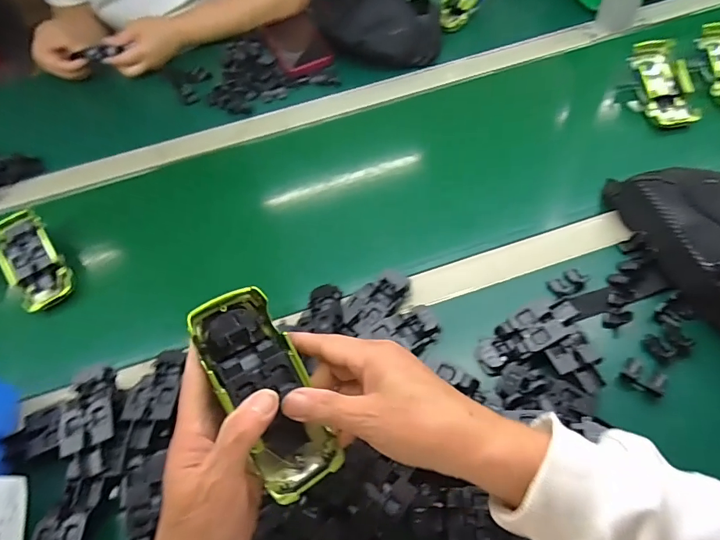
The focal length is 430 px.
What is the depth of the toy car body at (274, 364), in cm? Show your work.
Endpoints: (216, 296), (311, 487)
Real size ~ 14.0 cm
Size in the image = sqrt((311 - 216)**2 + (487 - 296)**2) = 213 px
Distance from the camera = focal length * real size / size in the image = 430 * 14.0 / 213 = 28.3 cm
